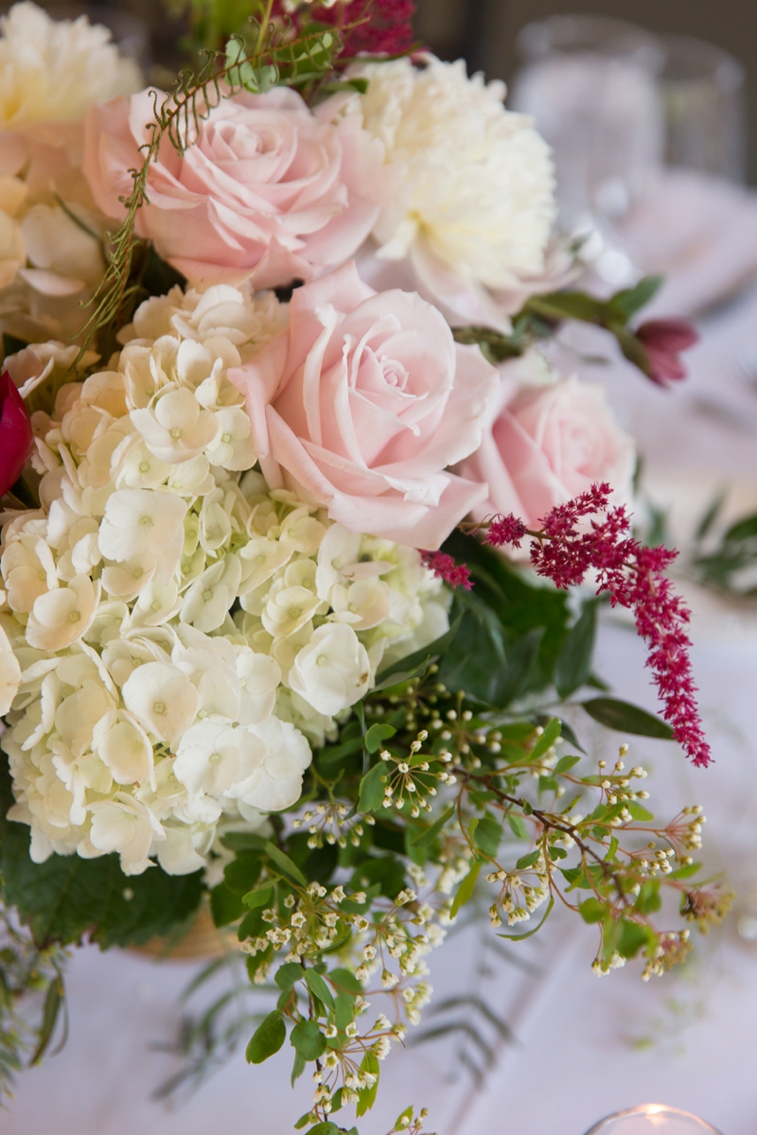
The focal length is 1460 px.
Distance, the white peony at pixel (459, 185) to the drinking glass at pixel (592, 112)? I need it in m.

~0.455 m

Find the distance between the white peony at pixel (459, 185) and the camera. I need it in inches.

~19.3 in

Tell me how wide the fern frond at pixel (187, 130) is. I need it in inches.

~0.7 in

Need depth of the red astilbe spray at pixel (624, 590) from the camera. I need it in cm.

~41.3 cm

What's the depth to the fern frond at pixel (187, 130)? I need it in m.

~0.447 m

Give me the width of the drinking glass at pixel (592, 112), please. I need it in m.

~0.090 m

